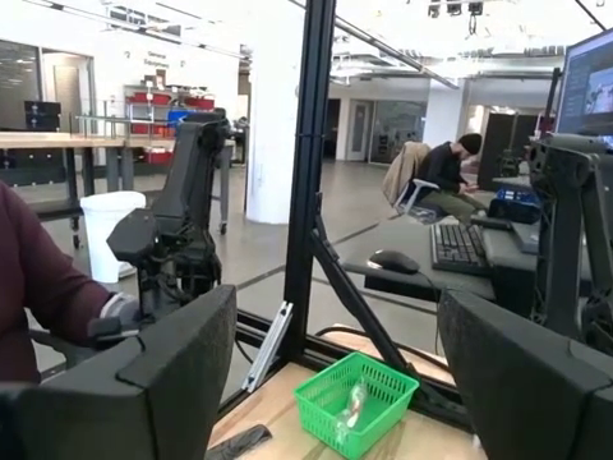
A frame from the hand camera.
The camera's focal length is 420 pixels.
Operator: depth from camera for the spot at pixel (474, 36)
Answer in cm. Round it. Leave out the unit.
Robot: 522
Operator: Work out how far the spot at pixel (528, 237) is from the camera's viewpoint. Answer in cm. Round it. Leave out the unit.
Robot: 102
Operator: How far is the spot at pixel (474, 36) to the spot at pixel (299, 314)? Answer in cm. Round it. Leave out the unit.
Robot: 562
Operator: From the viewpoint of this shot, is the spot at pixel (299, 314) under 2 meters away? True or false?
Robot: True
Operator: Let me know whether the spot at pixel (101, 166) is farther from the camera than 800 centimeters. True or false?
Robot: False
